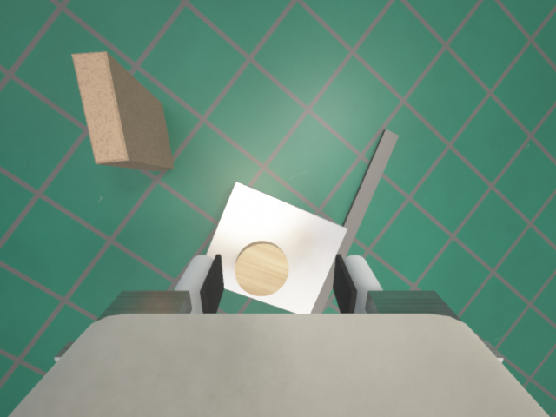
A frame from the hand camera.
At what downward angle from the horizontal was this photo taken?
80°
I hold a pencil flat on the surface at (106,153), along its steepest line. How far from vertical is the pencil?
90°
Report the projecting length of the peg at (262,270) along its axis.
0.008 metres
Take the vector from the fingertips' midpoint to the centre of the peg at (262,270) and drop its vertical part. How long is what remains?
0.010 metres
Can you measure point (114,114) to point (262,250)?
0.091 metres
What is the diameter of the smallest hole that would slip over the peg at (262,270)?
0.031 metres
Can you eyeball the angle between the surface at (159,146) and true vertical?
0°
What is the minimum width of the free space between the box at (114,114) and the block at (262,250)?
0.039 metres
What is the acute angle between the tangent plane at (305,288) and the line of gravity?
90°
